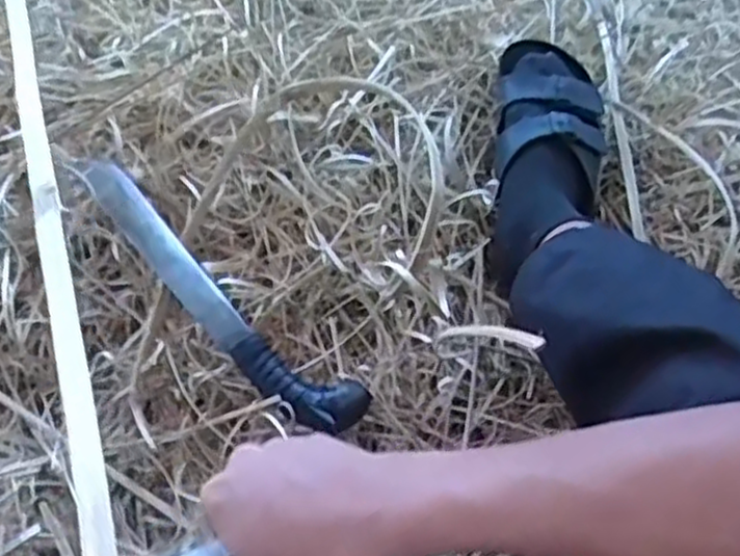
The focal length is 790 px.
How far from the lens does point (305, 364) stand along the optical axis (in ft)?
2.391

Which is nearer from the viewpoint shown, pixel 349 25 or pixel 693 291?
pixel 693 291

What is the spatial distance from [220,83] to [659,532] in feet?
2.173

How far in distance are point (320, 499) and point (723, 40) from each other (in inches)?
29.57

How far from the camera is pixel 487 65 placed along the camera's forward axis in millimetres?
827

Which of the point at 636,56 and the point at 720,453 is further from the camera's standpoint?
the point at 636,56

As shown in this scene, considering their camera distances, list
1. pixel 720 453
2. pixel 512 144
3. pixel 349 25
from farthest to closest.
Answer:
pixel 349 25 > pixel 512 144 > pixel 720 453

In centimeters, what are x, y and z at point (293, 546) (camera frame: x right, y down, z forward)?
(-3.5, 12.4, 36.8)

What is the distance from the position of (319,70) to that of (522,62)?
209 millimetres

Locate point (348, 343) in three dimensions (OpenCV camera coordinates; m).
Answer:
(-0.020, 0.062, 0.755)

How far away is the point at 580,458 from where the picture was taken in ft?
1.059

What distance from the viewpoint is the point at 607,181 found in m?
0.791

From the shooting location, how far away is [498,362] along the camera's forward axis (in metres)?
0.718

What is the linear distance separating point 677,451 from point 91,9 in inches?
32.62

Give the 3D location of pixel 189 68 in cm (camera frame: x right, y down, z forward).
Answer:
(-19.0, -22.1, 83.8)

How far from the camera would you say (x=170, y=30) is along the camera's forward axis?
33.90 inches

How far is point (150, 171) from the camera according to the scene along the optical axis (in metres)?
0.812

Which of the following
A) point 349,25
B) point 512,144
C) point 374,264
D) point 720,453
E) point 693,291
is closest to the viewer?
point 720,453

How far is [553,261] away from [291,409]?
0.262 meters

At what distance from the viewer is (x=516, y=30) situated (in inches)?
34.18

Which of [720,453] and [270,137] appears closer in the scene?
[720,453]

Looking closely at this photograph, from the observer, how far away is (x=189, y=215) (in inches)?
30.62

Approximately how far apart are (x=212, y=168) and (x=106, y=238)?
4.91 inches
